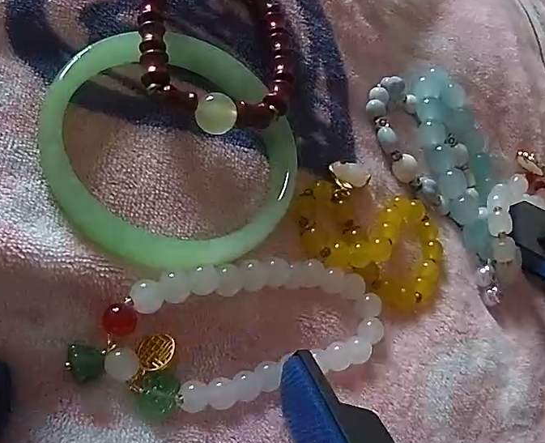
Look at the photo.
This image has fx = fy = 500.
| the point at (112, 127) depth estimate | 0.129 meters |
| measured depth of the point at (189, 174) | 0.135 meters |
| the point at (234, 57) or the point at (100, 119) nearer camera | the point at (100, 119) |
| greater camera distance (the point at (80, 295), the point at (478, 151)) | the point at (478, 151) |
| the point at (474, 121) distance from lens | 0.217 meters |
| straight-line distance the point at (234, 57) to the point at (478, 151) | 0.122 meters |
